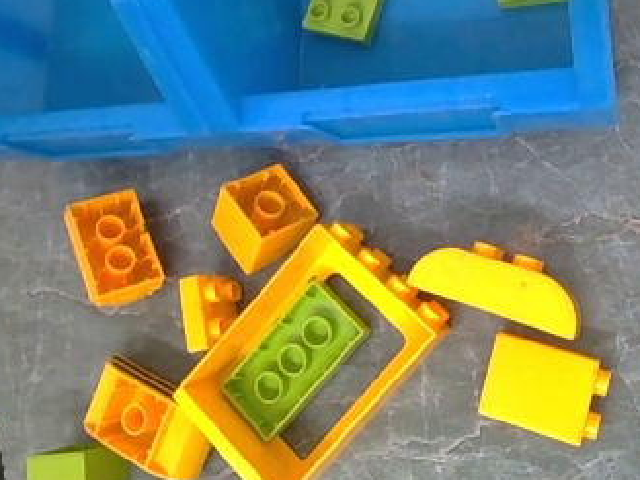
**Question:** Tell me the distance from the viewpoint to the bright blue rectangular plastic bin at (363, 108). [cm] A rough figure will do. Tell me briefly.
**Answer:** Estimated at 28cm.

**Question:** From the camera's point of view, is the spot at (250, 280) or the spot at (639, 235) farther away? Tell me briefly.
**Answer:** The spot at (250, 280) lies farther out.

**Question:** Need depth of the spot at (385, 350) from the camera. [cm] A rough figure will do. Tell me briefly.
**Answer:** Maybe 33cm.

